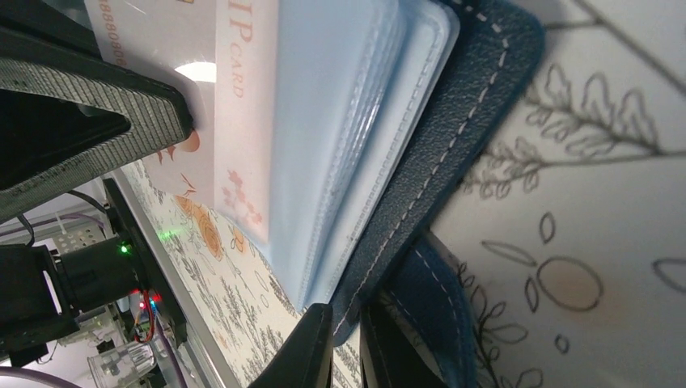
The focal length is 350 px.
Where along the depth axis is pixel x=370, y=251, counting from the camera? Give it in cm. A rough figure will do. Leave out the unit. 8
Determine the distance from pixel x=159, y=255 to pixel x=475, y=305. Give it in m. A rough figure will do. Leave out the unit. 0.33
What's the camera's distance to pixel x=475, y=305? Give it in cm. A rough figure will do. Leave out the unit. 7
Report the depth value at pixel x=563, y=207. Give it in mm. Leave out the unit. 51
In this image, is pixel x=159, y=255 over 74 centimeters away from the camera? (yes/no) No.
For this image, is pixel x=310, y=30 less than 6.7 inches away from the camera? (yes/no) Yes.
